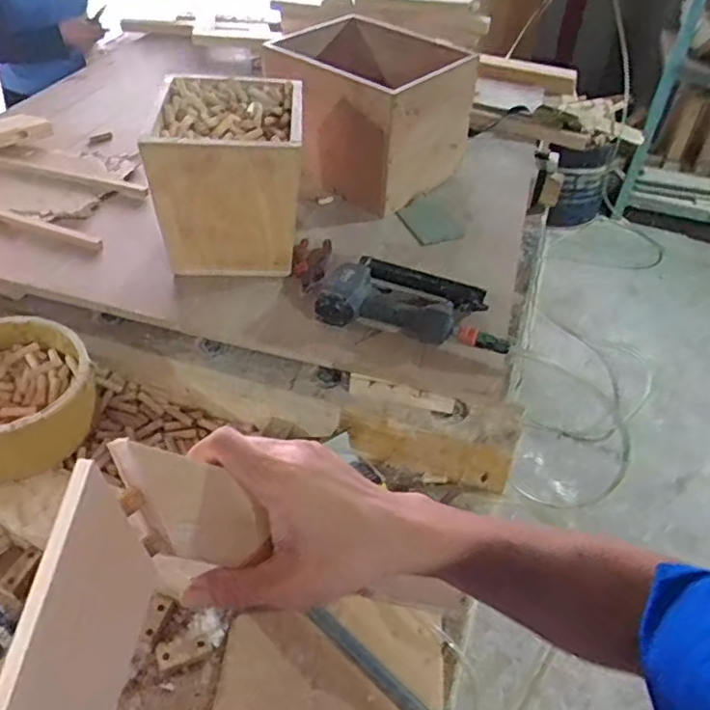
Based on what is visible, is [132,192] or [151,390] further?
[132,192]

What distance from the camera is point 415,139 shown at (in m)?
1.15

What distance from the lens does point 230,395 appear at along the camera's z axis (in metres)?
0.97

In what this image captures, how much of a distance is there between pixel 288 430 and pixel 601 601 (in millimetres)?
590

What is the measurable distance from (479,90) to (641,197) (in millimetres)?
1380

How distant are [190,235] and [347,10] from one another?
3.753ft

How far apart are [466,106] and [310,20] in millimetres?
926

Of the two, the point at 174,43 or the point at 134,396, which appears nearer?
the point at 134,396

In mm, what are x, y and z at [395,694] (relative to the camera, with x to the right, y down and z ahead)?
(46, 394, 713)

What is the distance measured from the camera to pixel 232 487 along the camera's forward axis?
377 millimetres

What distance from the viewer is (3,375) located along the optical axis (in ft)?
2.98

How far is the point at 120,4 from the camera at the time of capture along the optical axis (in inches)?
84.49

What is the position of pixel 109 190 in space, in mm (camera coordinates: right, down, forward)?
(-486, -325, 1216)

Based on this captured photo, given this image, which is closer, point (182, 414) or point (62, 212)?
point (182, 414)

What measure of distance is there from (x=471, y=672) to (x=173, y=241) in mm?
1123

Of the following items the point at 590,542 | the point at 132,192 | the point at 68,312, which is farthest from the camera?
the point at 132,192

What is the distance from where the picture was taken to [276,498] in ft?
1.21

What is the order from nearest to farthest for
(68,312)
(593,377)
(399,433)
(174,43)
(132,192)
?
(399,433) → (68,312) → (132,192) → (174,43) → (593,377)

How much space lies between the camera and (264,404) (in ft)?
3.14

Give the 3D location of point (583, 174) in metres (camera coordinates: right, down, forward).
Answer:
(0.984, -0.780, 2.651)

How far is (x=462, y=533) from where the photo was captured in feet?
1.28

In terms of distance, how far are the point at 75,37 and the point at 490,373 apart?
5.823ft

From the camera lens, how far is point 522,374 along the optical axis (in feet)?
6.04
